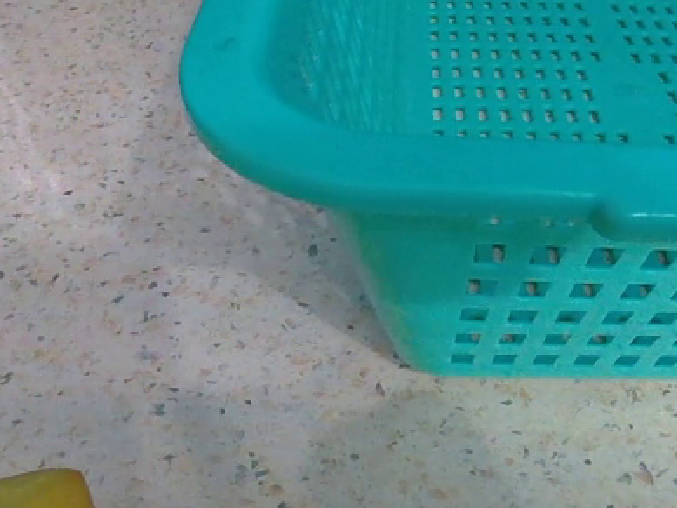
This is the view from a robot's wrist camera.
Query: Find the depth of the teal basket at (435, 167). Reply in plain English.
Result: The camera is separated from the teal basket at (435, 167) by 0.090 m.
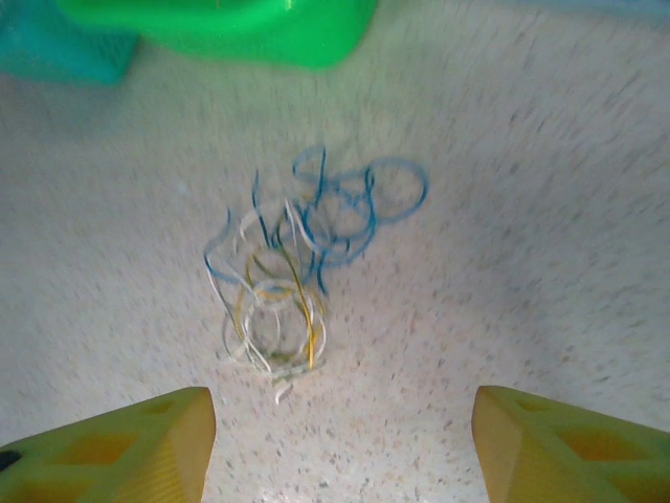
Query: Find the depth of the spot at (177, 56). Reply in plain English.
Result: The camera is separated from the spot at (177, 56) by 0.383 m.
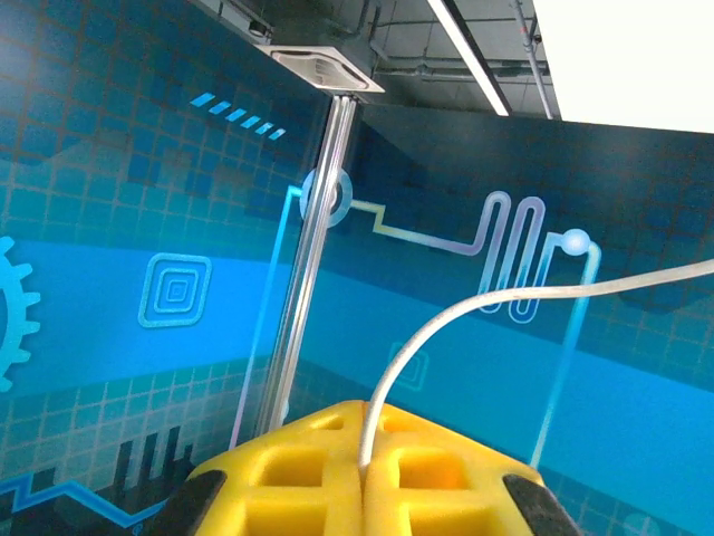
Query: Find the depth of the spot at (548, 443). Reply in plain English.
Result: The camera is separated from the spot at (548, 443) by 0.665 m.
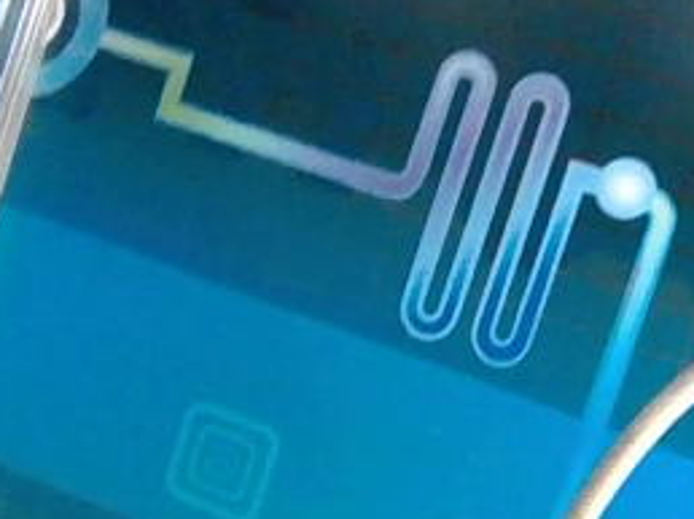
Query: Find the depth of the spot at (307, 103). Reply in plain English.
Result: The camera is separated from the spot at (307, 103) by 0.758 m.
